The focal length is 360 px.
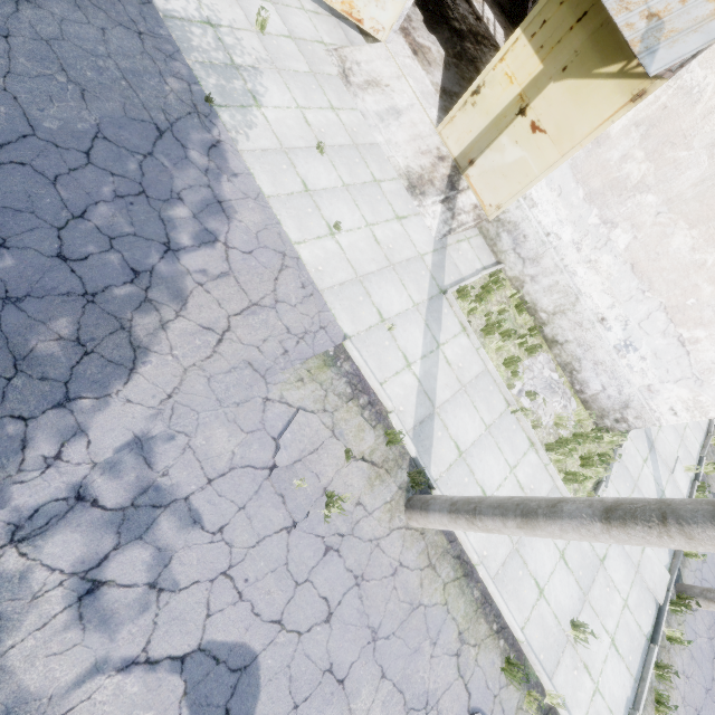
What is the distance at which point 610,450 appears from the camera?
9.16 meters

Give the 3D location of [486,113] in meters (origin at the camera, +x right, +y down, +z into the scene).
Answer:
(3.08, -5.84, 8.55)

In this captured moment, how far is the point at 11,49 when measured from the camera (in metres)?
5.12

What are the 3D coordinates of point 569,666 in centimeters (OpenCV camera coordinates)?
(390, 570, 659)

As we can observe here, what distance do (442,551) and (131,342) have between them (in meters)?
5.77

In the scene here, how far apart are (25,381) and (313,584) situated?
431 centimetres

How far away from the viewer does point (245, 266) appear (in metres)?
5.89

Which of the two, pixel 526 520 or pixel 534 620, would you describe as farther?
pixel 534 620

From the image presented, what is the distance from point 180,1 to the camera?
23.1ft

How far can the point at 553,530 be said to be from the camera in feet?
12.5

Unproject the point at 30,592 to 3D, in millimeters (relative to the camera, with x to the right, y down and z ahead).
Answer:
(-3238, 2331, 3543)

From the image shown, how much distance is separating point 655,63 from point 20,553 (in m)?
10.2

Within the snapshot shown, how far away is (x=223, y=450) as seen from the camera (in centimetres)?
484

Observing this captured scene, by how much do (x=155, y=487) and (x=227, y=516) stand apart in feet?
3.09

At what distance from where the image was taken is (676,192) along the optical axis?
6777mm

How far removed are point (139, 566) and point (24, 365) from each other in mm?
2627

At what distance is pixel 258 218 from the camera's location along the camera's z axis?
20.7 feet

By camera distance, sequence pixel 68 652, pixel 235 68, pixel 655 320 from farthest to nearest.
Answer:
1. pixel 655 320
2. pixel 235 68
3. pixel 68 652

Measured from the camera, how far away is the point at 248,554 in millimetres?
4590

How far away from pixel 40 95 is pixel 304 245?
13.8 ft

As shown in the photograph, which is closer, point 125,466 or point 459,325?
point 125,466

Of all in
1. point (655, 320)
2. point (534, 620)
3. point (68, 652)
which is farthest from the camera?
point (655, 320)

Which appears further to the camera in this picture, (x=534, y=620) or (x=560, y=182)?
(x=560, y=182)
